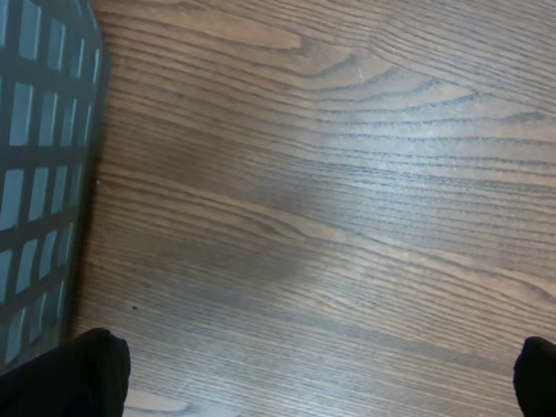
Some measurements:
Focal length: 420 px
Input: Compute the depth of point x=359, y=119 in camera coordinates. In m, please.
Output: Somewhere near 0.295 m.
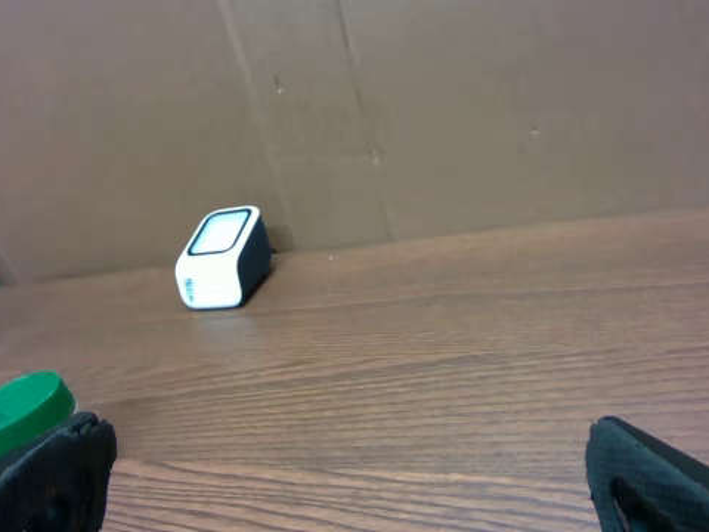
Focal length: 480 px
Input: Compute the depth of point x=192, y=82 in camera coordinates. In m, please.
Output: Somewhere near 0.629 m.
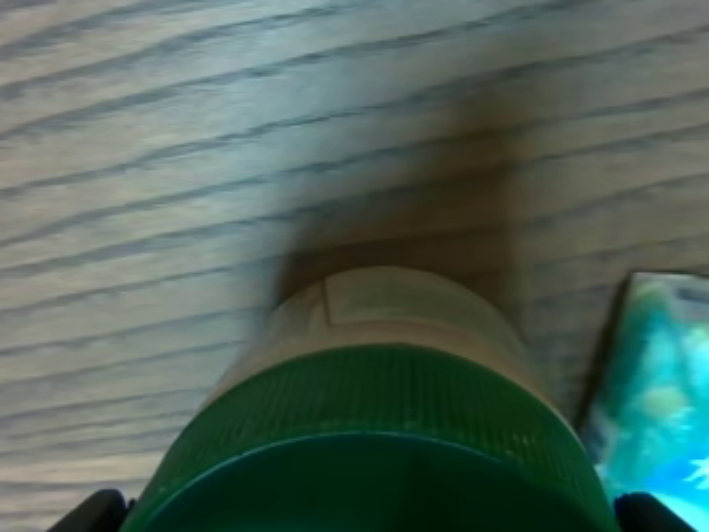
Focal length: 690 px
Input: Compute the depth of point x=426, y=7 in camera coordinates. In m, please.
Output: Somewhere near 0.135 m.
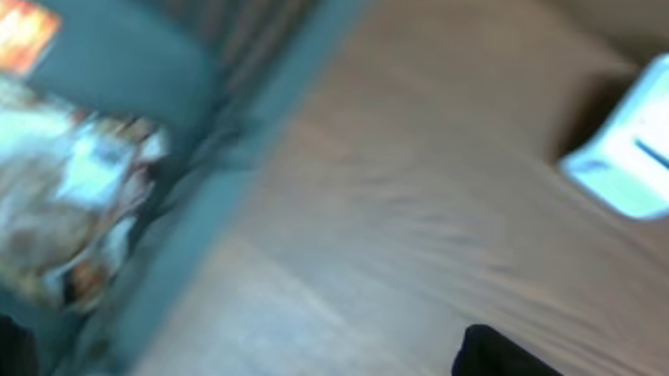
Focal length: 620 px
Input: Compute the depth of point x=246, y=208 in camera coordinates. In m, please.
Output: Somewhere near 0.524 m.
